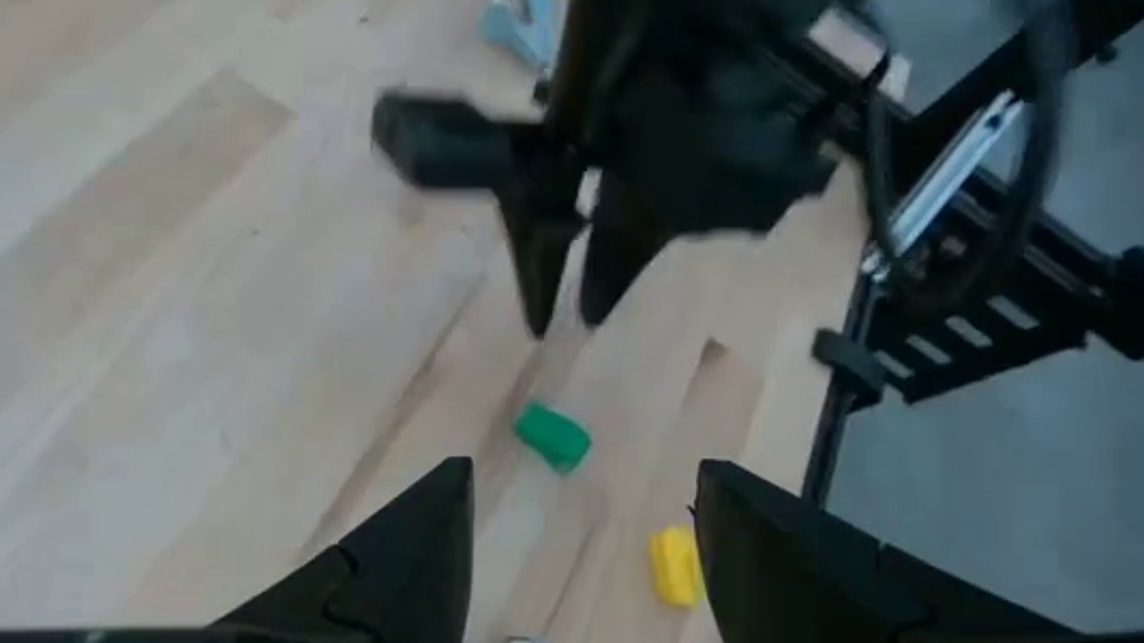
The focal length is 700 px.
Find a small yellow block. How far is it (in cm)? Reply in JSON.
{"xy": [678, 584], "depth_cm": 35.3}
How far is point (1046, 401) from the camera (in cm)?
192.2
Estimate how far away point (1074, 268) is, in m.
0.594
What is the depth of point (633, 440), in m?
0.394
